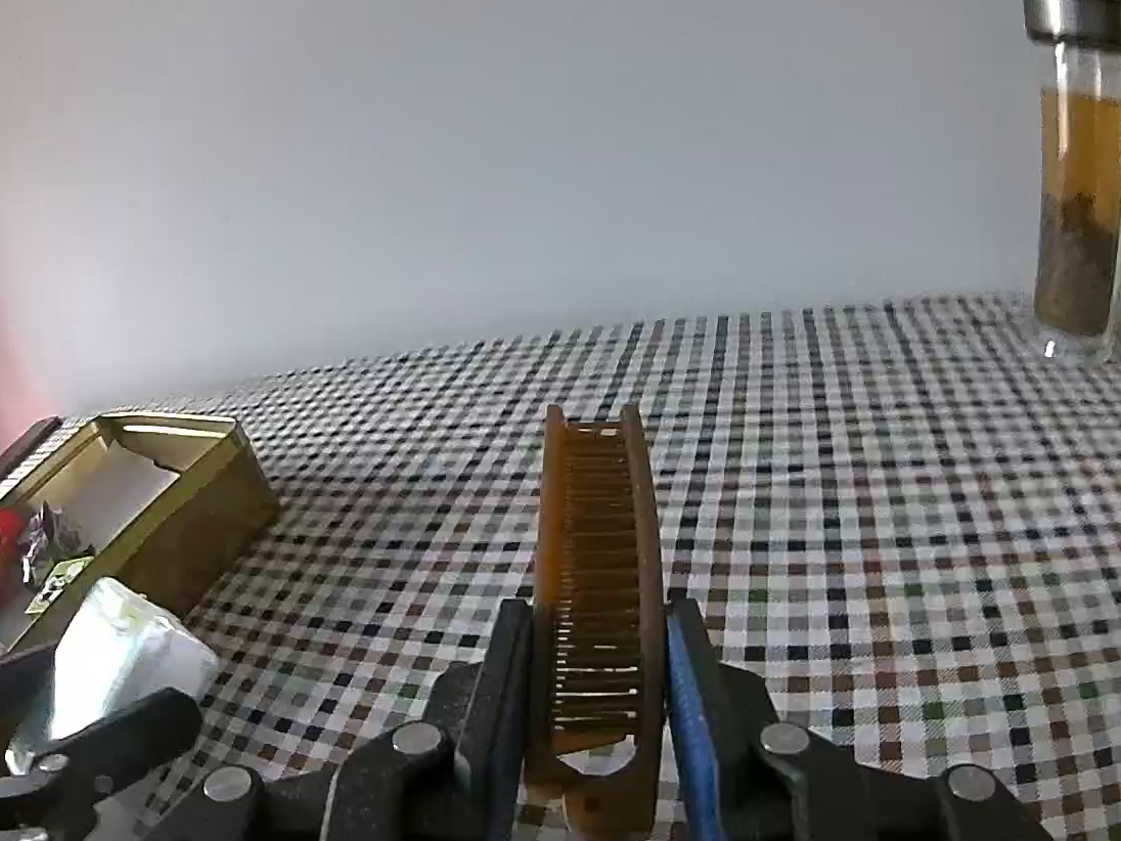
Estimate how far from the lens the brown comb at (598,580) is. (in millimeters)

The brown comb at (598,580) is at a depth of 119 millimeters.

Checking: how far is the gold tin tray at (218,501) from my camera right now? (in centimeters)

In this image, the depth of the gold tin tray at (218,501) is roughly 24.7 centimeters.

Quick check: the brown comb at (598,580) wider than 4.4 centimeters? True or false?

false

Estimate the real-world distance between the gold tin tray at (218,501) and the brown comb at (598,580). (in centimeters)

The straight-line distance between the gold tin tray at (218,501) and the brown comb at (598,580) is 21.3 centimeters.

